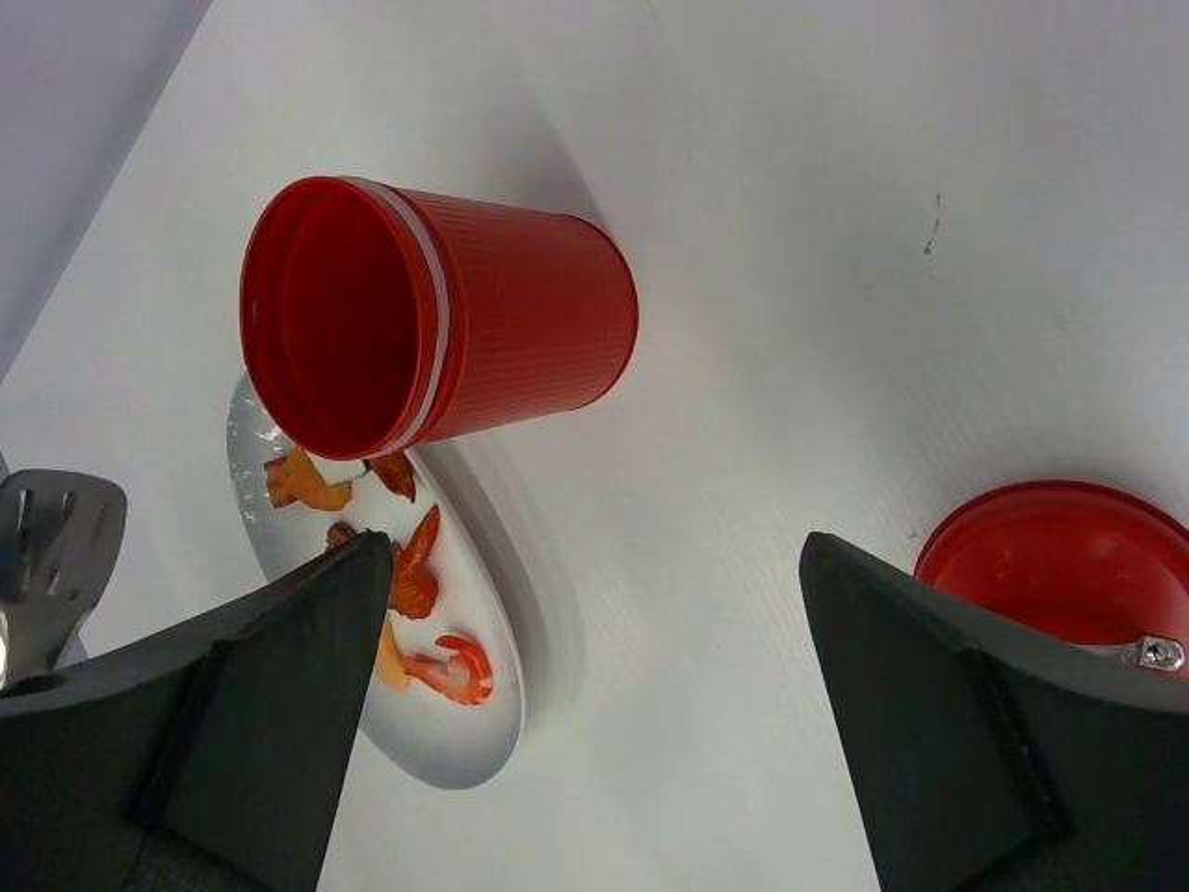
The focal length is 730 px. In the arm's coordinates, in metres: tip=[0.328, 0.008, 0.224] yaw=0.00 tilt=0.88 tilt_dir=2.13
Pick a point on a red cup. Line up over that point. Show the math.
Red cup: at (348, 279)
Spot straight below the gripper: (851, 431)
Gap right in the picture: about -0.193 m
Gap up in the picture: about 0.069 m
Picture right, in the arm's axes = (cos(yaw), sin(yaw)) = (cos(0.00), sin(0.00)) = (1.000, 0.000)
Picture up, in the arm's axes = (-sin(yaw), cos(yaw)) = (0.000, 1.000)
Move = gap right * picture right + gap up * picture up = -0.193 * (1.000, 0.000) + 0.069 * (0.000, 1.000) = (-0.193, 0.069) m
New position = tip + move = (0.328, 0.008) + (-0.193, 0.069) = (0.135, 0.077) m
Distance to move = sqrt((-0.193)^2 + 0.069^2) = 0.205 m
Lined up before moving (within 0.02 m)? 0.205 >= 0.02, so no
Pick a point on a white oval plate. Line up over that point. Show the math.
White oval plate: at (448, 744)
Spot straight below the gripper: (851, 431)
Gap right in the picture: about -0.244 m
Gap up in the picture: about -0.219 m
Picture right, in the arm's axes = (cos(yaw), sin(yaw)) = (cos(0.00), sin(0.00)) = (1.000, 0.000)
Picture up, in the arm's axes = (-sin(yaw), cos(yaw)) = (0.000, 1.000)
Move = gap right * picture right + gap up * picture up = -0.244 * (1.000, 0.000) + (-0.219) * (0.000, 1.000) = (-0.244, -0.219) m
New position = tip + move = (0.328, 0.008) + (-0.244, -0.219) = (0.084, -0.211) m
Distance to move = sqrt((-0.244)^2 + (-0.219)^2) = 0.328 m
Lined up before moving (within 0.02 m)? 0.328 >= 0.02, so no
